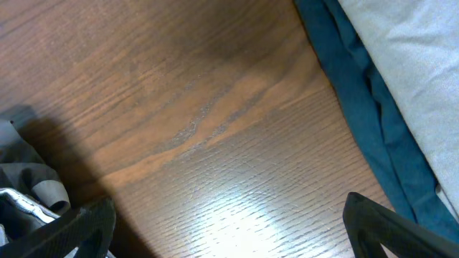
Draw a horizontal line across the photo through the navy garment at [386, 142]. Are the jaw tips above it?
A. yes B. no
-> B
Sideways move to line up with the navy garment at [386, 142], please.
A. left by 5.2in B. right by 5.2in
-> B
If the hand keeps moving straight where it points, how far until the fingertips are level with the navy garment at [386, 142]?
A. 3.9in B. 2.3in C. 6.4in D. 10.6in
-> A
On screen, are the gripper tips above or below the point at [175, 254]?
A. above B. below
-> A
